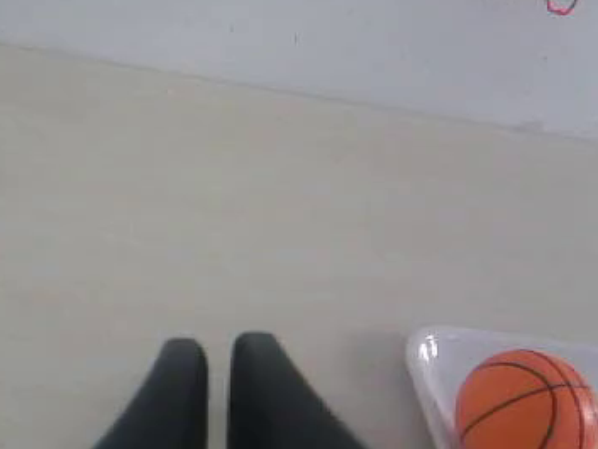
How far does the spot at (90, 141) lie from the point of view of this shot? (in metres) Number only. 0.558
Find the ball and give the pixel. (527, 421)
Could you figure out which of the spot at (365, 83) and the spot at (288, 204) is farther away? spot at (365, 83)
